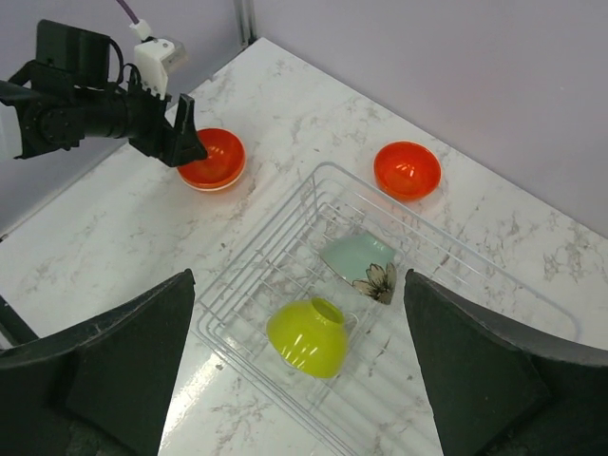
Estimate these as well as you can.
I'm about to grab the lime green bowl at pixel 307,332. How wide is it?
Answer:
approximately 10.0cm
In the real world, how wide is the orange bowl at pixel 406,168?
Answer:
approximately 10.9cm
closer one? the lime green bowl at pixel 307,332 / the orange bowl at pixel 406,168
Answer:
the lime green bowl
